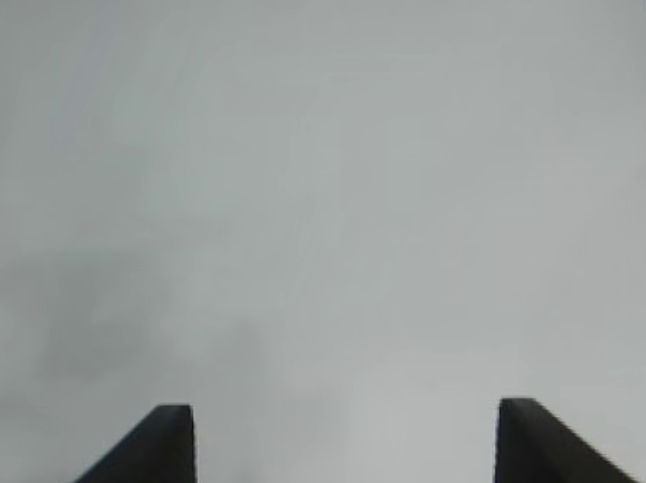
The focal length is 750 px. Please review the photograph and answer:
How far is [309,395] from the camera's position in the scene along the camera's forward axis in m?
0.359

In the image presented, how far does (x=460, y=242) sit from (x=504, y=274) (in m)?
0.032

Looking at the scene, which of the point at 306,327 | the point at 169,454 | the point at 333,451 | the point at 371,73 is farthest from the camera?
the point at 371,73

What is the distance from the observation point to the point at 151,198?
46.3cm

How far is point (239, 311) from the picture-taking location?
398 mm

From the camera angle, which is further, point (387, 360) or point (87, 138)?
point (87, 138)

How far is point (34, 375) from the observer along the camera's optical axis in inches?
14.98

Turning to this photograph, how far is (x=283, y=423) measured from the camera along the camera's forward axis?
0.350 metres

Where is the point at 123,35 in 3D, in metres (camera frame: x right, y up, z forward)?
(-0.155, 0.160, 0.595)

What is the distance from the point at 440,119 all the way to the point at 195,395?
0.246 meters

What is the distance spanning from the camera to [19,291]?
0.419 metres

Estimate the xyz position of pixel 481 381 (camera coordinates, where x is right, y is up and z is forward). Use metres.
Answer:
(0.076, -0.067, 0.357)

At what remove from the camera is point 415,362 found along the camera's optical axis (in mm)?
367

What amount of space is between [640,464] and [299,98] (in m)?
0.318

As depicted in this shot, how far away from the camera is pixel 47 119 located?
527 millimetres

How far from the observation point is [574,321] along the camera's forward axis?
1.236 feet

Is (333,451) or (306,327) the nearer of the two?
(333,451)

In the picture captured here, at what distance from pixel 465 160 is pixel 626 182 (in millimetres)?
94

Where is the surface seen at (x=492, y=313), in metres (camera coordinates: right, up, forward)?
(0.087, -0.037, 0.384)

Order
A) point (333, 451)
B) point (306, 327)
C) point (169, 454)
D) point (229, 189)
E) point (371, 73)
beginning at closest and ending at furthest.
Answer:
point (169, 454) → point (333, 451) → point (306, 327) → point (229, 189) → point (371, 73)

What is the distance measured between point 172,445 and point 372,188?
0.360m

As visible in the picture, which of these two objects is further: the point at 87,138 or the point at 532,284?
the point at 87,138

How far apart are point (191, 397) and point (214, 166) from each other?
6.70 inches
